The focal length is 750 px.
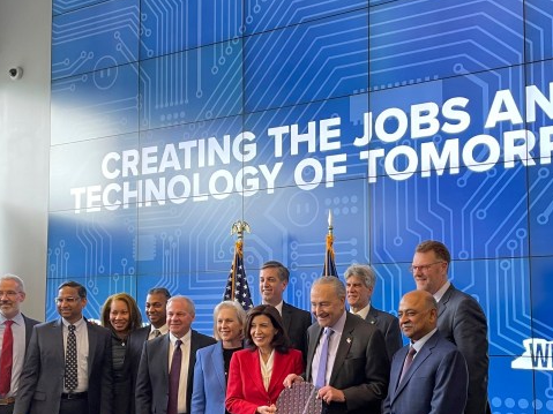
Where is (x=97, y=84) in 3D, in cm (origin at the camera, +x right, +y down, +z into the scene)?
(-163, -111, 700)

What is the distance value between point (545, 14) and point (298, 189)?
2.05 meters

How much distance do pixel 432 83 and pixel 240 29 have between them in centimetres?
182

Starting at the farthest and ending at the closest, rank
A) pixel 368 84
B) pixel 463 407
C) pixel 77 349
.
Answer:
pixel 368 84 → pixel 77 349 → pixel 463 407

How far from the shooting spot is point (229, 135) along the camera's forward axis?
6.10 metres

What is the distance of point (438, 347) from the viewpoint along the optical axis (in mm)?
3126

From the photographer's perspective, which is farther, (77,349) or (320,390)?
(77,349)

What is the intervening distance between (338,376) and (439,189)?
1872 millimetres

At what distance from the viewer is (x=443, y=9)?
515 cm

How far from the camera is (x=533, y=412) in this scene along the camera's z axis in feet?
14.5

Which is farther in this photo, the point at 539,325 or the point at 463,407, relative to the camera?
the point at 539,325

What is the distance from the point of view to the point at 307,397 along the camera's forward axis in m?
3.47

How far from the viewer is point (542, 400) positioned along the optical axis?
4399 mm

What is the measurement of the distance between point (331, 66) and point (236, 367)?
2.69 m

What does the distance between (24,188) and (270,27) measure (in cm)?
301

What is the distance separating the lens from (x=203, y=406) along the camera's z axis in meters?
3.89

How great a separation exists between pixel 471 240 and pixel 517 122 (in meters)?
0.79

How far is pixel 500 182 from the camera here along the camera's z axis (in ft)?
15.6

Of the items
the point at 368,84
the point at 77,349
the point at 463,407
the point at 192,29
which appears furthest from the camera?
the point at 192,29

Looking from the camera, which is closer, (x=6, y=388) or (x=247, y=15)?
(x=6, y=388)

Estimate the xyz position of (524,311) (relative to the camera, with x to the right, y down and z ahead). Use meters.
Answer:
(1.53, 0.65, 4.55)

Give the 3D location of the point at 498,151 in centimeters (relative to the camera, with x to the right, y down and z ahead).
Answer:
(141, -35, 479)

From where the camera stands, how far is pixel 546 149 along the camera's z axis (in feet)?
15.1
